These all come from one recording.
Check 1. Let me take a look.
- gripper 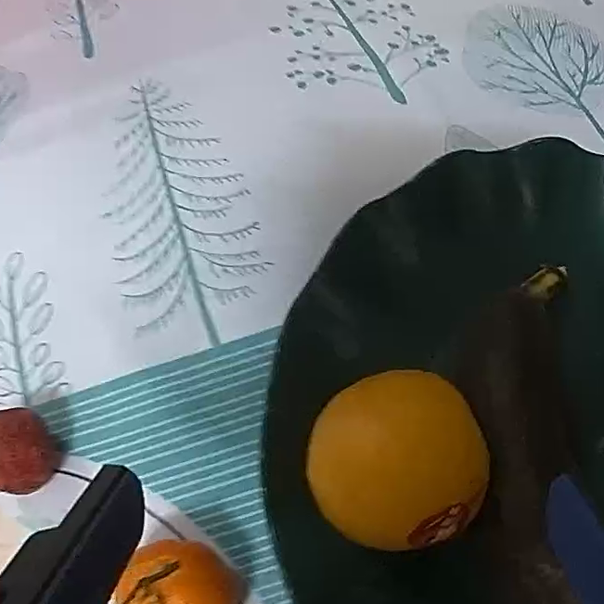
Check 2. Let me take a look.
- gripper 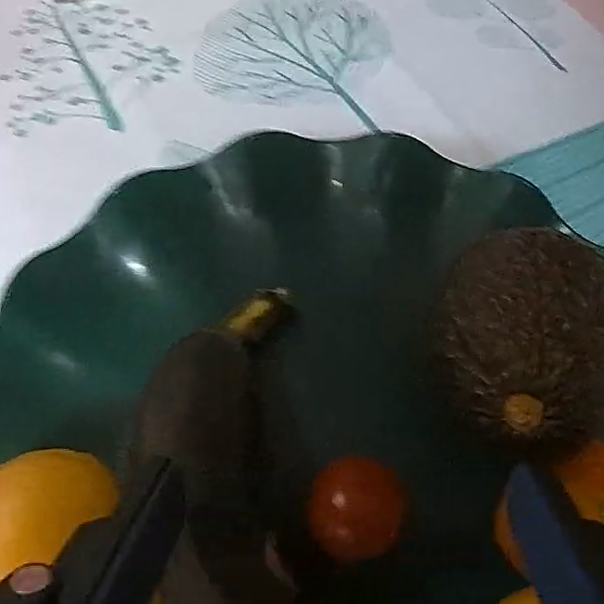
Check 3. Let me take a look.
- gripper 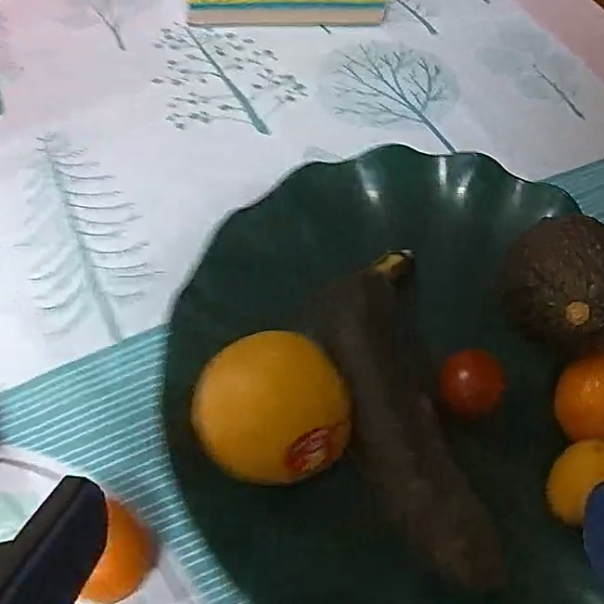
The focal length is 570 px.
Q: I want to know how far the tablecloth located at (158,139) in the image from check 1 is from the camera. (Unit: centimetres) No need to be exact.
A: Judging by eye, the tablecloth located at (158,139) in the image from check 1 is 24 centimetres from the camera.
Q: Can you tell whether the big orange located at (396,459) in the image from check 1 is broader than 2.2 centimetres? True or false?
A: true
